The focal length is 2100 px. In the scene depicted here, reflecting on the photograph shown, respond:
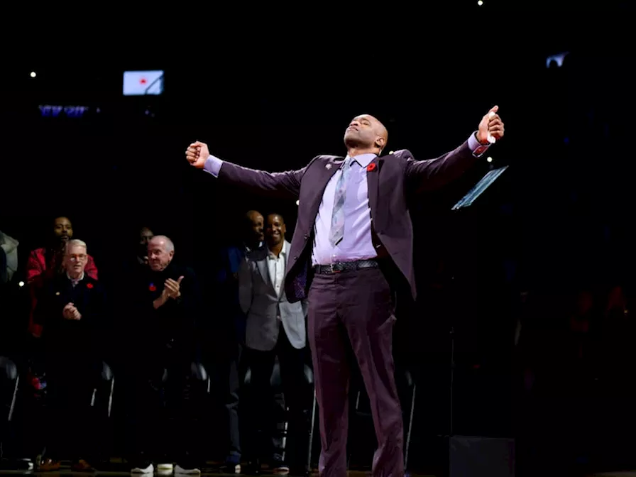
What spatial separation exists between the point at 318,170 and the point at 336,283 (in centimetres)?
77

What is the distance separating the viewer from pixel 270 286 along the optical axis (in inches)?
575

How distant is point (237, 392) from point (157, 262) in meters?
1.16

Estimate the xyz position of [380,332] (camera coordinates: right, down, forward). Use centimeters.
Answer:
(25, 38, 843)

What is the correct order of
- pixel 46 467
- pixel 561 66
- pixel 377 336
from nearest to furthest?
pixel 377 336 → pixel 46 467 → pixel 561 66

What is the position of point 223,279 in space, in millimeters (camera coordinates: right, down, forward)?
(-709, 305, 15724)

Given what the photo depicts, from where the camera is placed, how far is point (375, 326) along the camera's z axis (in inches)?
331

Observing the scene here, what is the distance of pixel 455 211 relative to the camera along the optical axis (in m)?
14.2

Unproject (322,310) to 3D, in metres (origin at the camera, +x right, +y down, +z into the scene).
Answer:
(0.02, 0.29, 8.54)

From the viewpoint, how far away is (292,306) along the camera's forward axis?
47.8 ft

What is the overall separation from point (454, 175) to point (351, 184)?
1.79 feet

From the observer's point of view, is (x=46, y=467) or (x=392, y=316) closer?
(x=392, y=316)

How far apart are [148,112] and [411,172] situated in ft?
37.9

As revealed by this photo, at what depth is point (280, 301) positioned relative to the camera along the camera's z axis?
14.5 m

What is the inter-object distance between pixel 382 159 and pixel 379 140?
0.71 feet

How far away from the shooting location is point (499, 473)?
398 inches

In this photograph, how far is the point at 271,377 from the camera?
14663 millimetres

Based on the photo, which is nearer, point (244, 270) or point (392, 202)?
point (392, 202)

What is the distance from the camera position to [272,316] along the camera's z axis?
1448 centimetres

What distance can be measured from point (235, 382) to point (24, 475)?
76.5 inches

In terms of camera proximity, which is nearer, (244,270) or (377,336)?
(377,336)

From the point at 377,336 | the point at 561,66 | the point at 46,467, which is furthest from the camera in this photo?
the point at 561,66

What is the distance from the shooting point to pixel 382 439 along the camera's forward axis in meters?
8.27
